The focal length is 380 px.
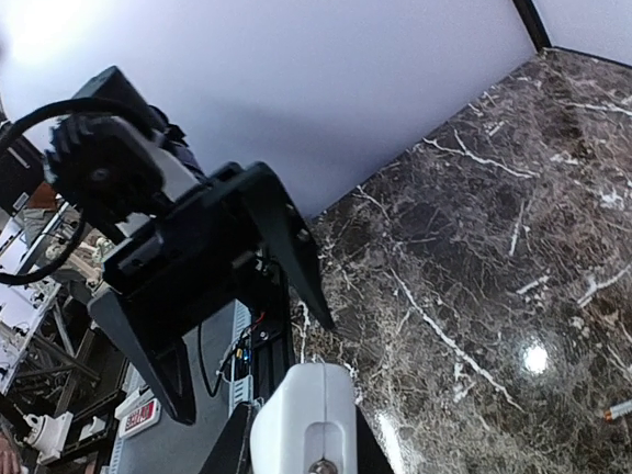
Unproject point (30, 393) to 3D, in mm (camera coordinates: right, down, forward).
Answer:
(-2561, 1446, 2513)

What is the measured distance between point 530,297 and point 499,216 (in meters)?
0.135

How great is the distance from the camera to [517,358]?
12.54 inches

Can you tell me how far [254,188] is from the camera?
17.8 centimetres

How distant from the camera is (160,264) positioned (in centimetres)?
19.9

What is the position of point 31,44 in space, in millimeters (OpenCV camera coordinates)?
(-561, -381, 526)

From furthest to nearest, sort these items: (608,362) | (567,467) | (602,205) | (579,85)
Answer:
(579,85) > (602,205) > (608,362) > (567,467)

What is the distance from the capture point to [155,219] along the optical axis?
18.9 centimetres

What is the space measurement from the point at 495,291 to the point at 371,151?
1.416 feet

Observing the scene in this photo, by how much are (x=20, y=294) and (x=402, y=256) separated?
4.044 meters

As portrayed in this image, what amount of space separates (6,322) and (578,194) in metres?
3.719

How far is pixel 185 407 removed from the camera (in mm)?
156

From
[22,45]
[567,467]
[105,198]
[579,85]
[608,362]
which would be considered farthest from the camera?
[22,45]

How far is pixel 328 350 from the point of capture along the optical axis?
49.3cm

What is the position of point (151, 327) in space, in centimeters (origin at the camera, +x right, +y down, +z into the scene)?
(-9.1, 5.1, 19.3)

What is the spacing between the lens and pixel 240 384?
54.9 centimetres

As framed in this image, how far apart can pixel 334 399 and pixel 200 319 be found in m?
0.171

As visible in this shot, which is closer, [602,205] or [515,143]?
[602,205]

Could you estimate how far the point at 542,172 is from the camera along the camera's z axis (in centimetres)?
44.2

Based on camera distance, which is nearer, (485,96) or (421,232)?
(421,232)

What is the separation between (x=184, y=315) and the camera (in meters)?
0.216

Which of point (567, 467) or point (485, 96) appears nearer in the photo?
point (567, 467)

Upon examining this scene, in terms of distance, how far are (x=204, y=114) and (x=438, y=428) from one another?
2.078 feet
